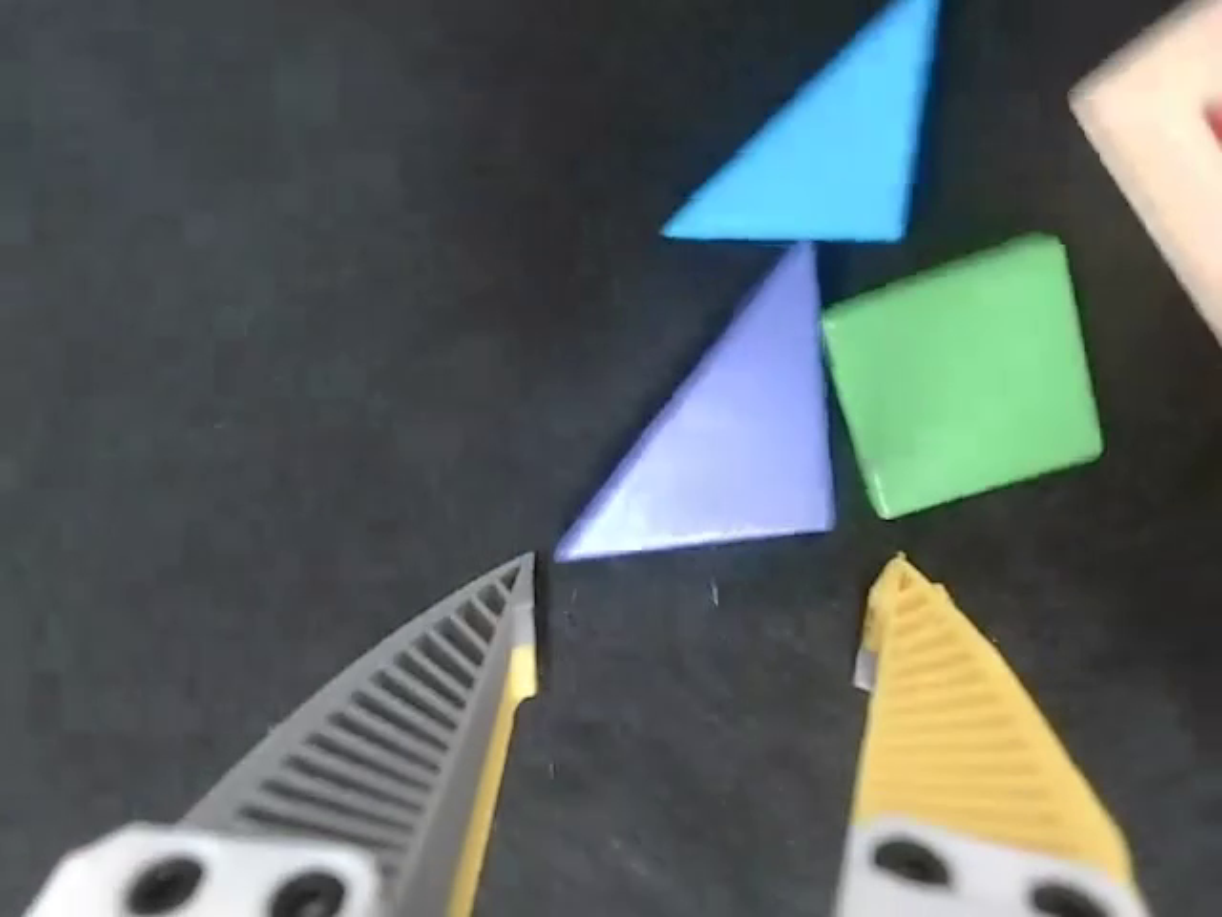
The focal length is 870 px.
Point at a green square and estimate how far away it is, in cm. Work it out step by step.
Location: (965, 373)
Edge pixels: (934, 270), (997, 488)
Size in the image = sqrt((997 - 934)**2 + (488 - 270)**2) = 227 px
True size ~ 3.5 cm
Distance from the camera = focal length * true size / size in the image = 870 * 3.5 / 227 = 13.4 cm
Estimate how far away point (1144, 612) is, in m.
0.149
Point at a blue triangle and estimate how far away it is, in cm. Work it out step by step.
Location: (831, 153)
Edge pixels: (788, 103), (906, 223)
Size in the image = sqrt((906 - 788)**2 + (223 - 103)**2) = 168 px
True size ~ 2.4 cm
Distance from the camera = focal length * true size / size in the image = 870 * 2.4 / 168 = 12.4 cm
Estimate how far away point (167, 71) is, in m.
0.136
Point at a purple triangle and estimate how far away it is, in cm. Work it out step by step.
Location: (726, 449)
Edge pixels: (674, 394), (834, 519)
Size in the image = sqrt((834 - 674)**2 + (519 - 394)**2) = 203 px
True size ~ 3.3 cm
Distance from the camera = focal length * true size / size in the image = 870 * 3.3 / 203 = 14.1 cm
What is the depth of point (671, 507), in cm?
14.5
